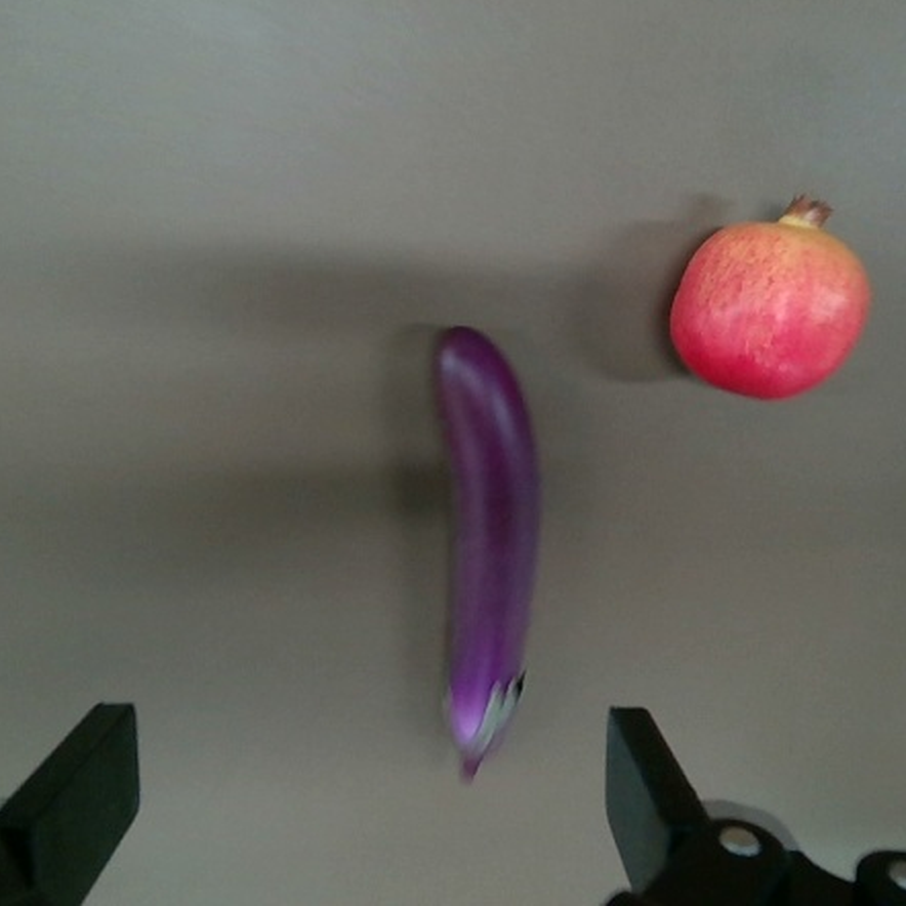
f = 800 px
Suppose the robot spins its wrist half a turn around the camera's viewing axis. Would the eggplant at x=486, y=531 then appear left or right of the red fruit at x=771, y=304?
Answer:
right
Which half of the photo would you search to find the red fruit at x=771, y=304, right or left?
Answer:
right
